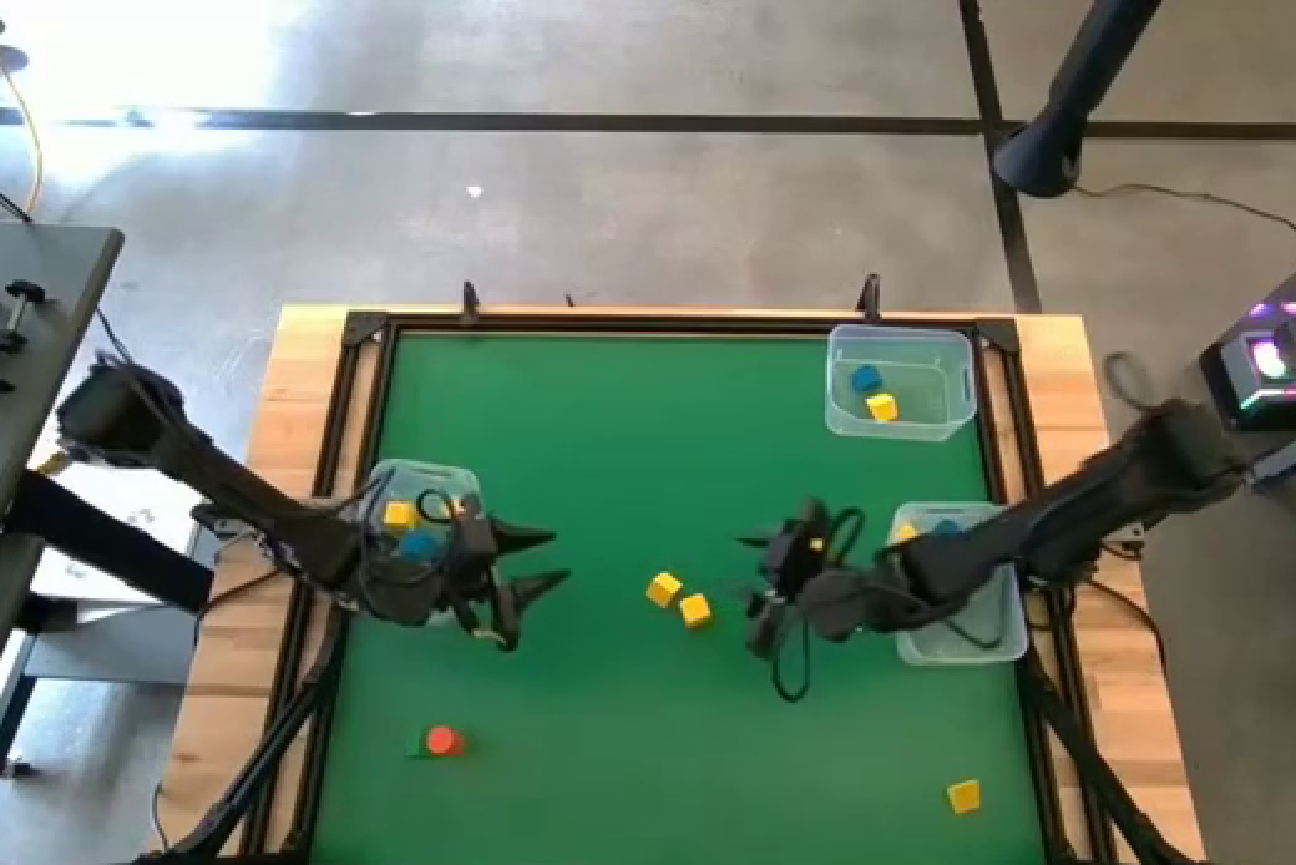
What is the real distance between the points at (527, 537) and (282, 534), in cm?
25.4
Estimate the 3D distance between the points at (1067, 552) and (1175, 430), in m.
0.236
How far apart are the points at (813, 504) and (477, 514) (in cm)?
37.3
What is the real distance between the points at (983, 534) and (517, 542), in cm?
49.6
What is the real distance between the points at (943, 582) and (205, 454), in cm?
69.6
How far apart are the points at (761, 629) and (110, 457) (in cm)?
63.2
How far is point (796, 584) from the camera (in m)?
0.798
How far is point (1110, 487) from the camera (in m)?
0.670
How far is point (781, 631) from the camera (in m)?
0.839
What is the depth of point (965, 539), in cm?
74.8
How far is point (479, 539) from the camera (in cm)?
81.3
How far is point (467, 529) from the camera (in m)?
0.813
